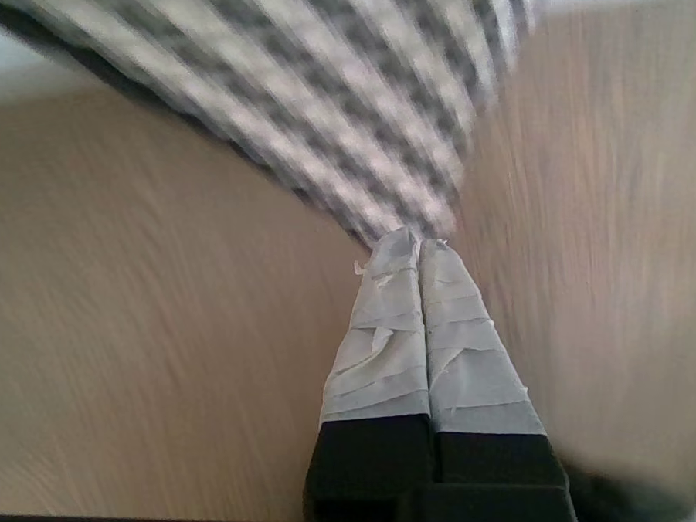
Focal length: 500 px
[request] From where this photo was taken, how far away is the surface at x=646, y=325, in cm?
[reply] About 77.2 cm from the camera.
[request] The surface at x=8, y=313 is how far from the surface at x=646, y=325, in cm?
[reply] That's roughly 82.6 cm.
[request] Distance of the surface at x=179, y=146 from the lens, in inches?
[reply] It's 12.9 in away.
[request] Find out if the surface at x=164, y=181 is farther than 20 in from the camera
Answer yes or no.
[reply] No
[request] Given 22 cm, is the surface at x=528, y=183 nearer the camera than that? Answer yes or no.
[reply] No
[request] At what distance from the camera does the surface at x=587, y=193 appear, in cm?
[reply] It's 58.9 cm away.
